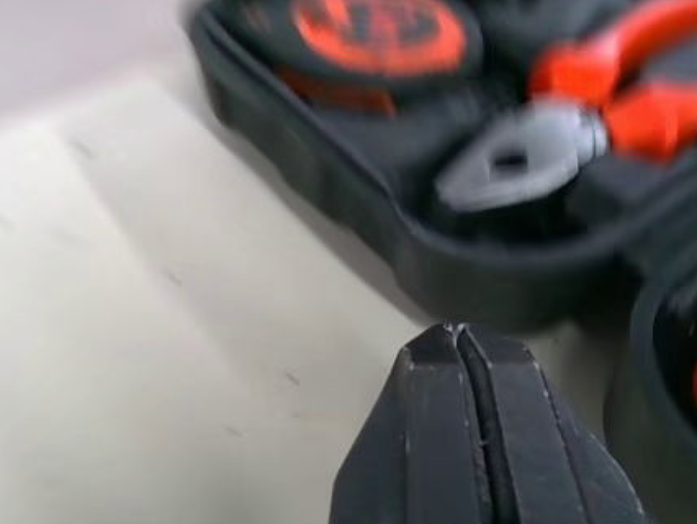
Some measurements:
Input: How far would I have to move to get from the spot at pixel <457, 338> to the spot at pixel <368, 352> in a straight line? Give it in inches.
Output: 2.1in
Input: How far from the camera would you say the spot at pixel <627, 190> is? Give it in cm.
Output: 13.5cm
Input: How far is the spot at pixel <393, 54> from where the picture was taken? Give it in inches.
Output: 6.7in
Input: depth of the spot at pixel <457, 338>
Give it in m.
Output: 0.088m
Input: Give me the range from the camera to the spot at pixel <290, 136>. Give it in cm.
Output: 15.1cm
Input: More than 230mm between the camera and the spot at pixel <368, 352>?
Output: nope
